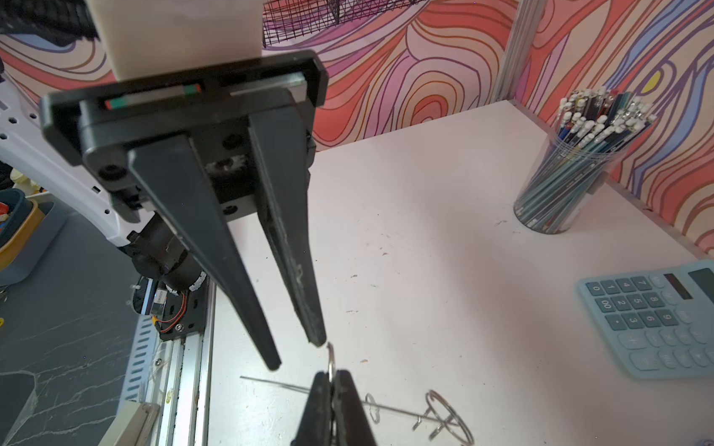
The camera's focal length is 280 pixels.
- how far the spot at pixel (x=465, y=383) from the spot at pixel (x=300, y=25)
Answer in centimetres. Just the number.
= 61.2
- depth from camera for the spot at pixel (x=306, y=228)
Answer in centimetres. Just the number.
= 10.6
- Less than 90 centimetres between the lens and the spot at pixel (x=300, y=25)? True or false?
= True.
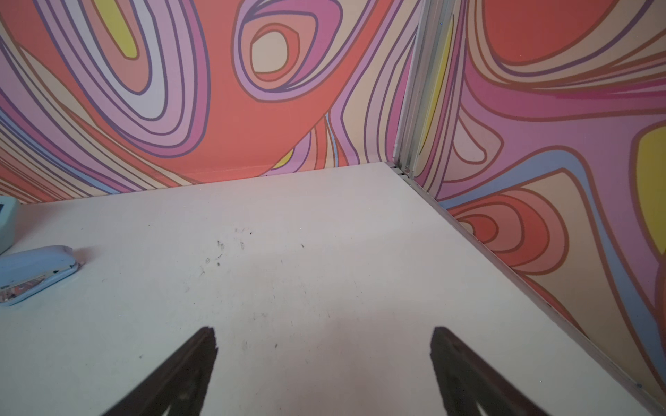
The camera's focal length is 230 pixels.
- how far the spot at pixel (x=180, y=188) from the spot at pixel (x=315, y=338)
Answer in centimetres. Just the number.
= 33.7
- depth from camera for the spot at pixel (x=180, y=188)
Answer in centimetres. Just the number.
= 40.1
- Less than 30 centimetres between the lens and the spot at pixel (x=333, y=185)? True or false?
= False.
